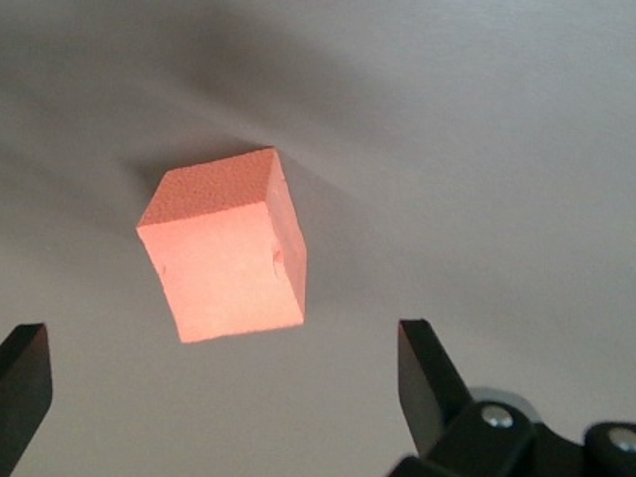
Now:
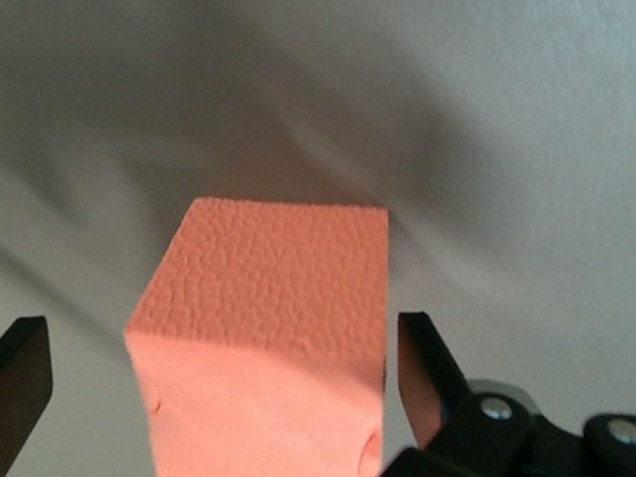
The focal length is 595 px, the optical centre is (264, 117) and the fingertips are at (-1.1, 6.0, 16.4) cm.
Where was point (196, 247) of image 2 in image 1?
[169, 190]
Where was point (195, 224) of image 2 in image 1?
[167, 181]
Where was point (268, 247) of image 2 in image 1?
[209, 179]
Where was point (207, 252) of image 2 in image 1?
[176, 190]
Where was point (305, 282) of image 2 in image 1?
[228, 187]
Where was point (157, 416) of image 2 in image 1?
[164, 275]
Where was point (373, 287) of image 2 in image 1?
[263, 179]
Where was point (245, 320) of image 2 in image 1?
[197, 208]
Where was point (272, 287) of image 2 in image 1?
[210, 193]
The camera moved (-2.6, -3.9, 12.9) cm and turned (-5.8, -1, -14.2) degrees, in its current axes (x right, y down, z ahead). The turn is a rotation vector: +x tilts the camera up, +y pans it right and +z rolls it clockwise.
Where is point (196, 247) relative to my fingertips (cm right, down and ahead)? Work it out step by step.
In image 1: (169, 190)
Lens distortion: small
Without the rotation = (169, 190) rotated by (5.8, 1, 14.2) degrees = (173, 106)
Shift in y = 106 - 247 = -141 px
Pixels from centre = 106 - 117 = -11 px
Depth = (focal length * move down - pixels from centre * move ahead) / shift = (595 * (-3.9) - (-11) * 12.9) / (-141) = (-2320.5 - (-141.9)) / (-141) = -2178.6 / (-141) = 15.5 cm
Right of the camera = (x - centre x) * depth / focal length = (196 - 264) * 15.5 / 595 = -1.8 cm
Down from the camera = (y - centre y) * depth / focal length = (247 - 117) * 15.5 / 595 = 3.4 cm
Offset = (right, down, depth) - fingertips = (-1.8, 3.4, 15.5) - (-1.1, 6.0, 16.4) = (-0.7, -2.6, -0.9) cm
Between the fingers? no
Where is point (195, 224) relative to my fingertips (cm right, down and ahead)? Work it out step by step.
In image 1: (167, 181)
Lens distortion: small
Without the rotation = (167, 181) rotated by (5.8, 1, 14.2) degrees = (173, 97)
Shift in y = 97 - 224 = -127 px
Pixels from centre = 97 - 117 = -20 px
Depth = (focal length * move down - pixels from centre * move ahead) / shift = (595 * (-3.9) - (-20) * 12.9) / (-127) = (-2320.5 - (-258)) / (-127) = -2062.5 / (-127) = 16.2 cm
Right of the camera = (x - centre x) * depth / focal length = (195 - 264) * 16.2 / 595 = -1.9 cm
Down from the camera = (y - centre y) * depth / focal length = (224 - 117) * 16.2 / 595 = 2.9 cm
Offset = (right, down, depth) - fingertips = (-1.9, 2.9, 16.2) - (-1.1, 6.0, 16.4) = (-0.8, -3.1, -0.2) cm
Between the fingers? no
